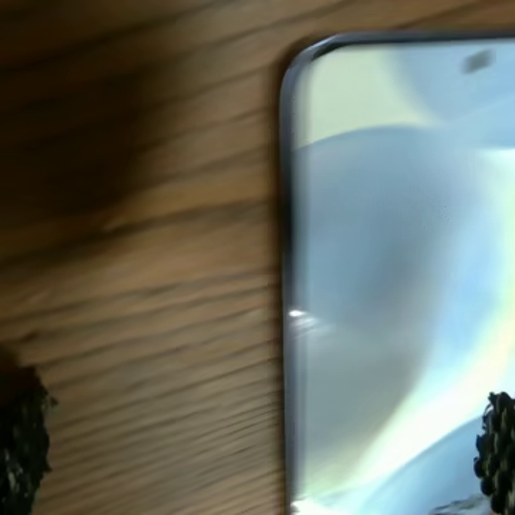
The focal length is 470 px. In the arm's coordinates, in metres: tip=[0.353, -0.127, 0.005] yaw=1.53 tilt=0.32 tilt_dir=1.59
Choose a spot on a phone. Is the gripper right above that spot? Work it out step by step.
Phone: pixel (444, 126)
Going straight down, the gripper lands at: (240, 369)
Offset right in the picture ≈ 0.044 m
Offset up in the picture ≈ 0.055 m
Picture right, in the arm's axes = (cos(yaw), sin(yaw)) = (cos(1.53), sin(1.53)) = (0.041, 0.999)
Picture up, in the arm's axes = (-sin(yaw), cos(yaw)) = (-0.999, 0.041)
Move = offset right · picture right + offset up · picture up = 0.044 · (0.041, 0.999) + 0.055 · (-0.999, 0.041) = (-0.053, 0.046) m
Goal = tip + move = (0.353, -0.127) + (-0.053, 0.046) = (0.300, -0.081) m
Distance to move = √((-0.053)² + 0.046²) = 0.070 m
Lined up (within 0.02 m)? 0.070 ≥ 0.02, so no
